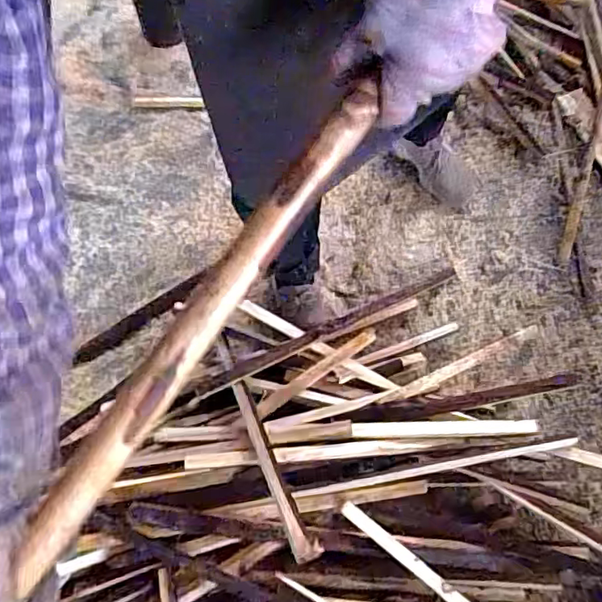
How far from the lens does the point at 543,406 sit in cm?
85.0

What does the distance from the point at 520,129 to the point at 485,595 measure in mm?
870

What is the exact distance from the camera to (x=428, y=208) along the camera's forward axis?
101.0 centimetres

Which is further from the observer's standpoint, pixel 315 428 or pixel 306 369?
pixel 306 369

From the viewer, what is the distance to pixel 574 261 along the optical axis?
0.953 meters

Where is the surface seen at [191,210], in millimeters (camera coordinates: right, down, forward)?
(-192, -166, 1023)

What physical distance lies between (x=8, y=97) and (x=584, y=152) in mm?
1101

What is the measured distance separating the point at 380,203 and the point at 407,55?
709 millimetres

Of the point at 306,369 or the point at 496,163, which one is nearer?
the point at 306,369

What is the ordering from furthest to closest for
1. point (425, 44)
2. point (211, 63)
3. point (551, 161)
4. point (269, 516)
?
point (551, 161) → point (269, 516) → point (211, 63) → point (425, 44)

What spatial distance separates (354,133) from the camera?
0.344 metres

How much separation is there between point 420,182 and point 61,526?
0.849 meters

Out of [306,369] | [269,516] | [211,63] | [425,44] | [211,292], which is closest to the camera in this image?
[425,44]

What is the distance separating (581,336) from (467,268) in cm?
22.6

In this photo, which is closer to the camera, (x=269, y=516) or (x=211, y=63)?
(x=211, y=63)

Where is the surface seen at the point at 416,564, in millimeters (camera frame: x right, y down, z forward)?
(147, 327, 681)

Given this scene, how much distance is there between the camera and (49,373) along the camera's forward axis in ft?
0.913

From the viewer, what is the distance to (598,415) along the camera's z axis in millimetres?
832

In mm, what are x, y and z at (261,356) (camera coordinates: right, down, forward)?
(-51, 75, 770)

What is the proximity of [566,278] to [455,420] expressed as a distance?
0.382 metres

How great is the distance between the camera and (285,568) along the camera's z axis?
0.720 meters

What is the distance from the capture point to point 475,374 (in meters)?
0.878

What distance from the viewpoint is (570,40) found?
3.919ft
